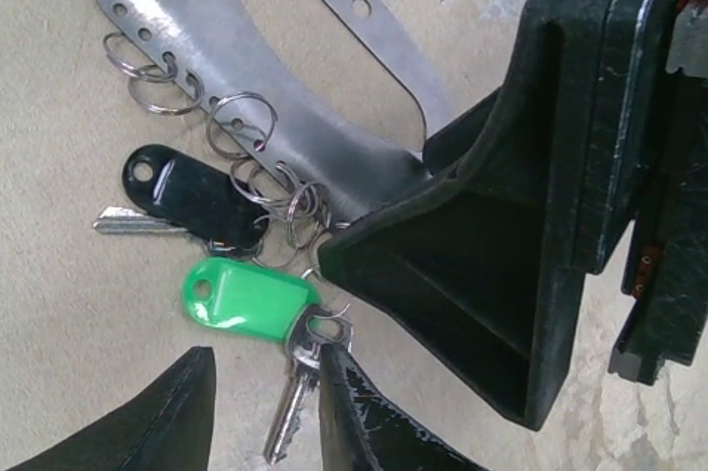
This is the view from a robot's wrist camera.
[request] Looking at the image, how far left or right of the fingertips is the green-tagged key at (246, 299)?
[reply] left: 0.9 centimeters
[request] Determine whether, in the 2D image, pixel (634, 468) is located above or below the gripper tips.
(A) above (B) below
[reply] (B) below
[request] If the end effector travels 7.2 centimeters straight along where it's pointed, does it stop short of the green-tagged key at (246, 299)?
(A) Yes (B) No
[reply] (B) No
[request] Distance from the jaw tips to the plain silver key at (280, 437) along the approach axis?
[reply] 1.4 centimeters
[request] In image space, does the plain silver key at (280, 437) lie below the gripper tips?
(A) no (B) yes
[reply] (B) yes
